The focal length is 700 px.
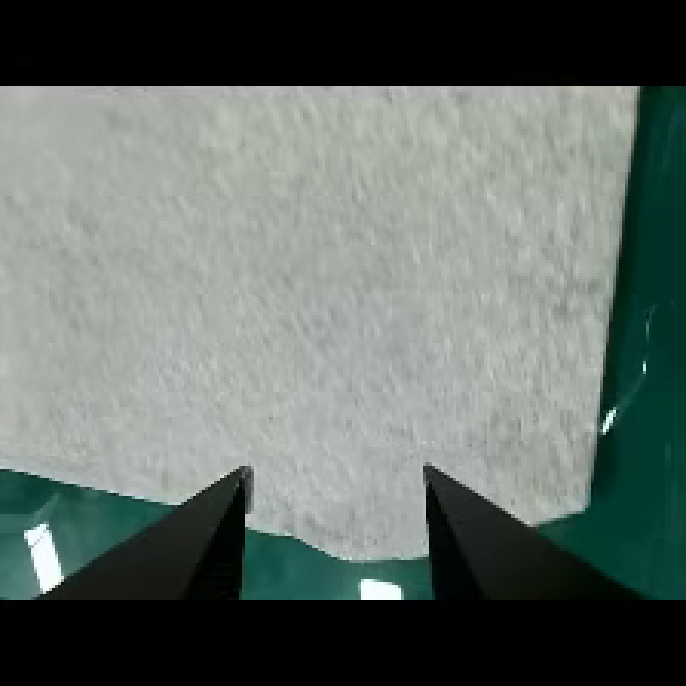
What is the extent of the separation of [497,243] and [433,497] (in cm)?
13.5

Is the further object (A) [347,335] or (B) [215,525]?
(A) [347,335]

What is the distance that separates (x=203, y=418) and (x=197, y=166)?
113mm

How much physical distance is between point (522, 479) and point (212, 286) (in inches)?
6.00

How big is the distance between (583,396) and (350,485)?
0.105 meters

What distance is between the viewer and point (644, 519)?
0.272 metres

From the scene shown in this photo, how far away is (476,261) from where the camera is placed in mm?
258

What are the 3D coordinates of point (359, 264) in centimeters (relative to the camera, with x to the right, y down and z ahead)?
(2.4, -4.6, 27.6)

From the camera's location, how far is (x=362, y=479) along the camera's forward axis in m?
0.307

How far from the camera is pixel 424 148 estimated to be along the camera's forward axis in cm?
25.2

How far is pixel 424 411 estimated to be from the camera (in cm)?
28.5

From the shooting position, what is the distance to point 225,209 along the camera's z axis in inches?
11.74

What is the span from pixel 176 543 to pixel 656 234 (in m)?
0.197

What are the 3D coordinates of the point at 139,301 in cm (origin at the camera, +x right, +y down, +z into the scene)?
(-7.3, -3.7, 32.4)

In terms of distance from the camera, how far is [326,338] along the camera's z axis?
0.292m

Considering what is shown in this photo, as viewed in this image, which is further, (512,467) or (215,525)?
(512,467)

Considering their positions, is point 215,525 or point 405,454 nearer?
point 215,525

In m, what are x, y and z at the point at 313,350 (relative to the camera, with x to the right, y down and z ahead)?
(0.007, -0.013, 0.297)

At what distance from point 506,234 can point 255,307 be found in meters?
0.108

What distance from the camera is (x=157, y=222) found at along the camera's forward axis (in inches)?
12.21

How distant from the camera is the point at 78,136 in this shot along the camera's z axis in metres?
0.312
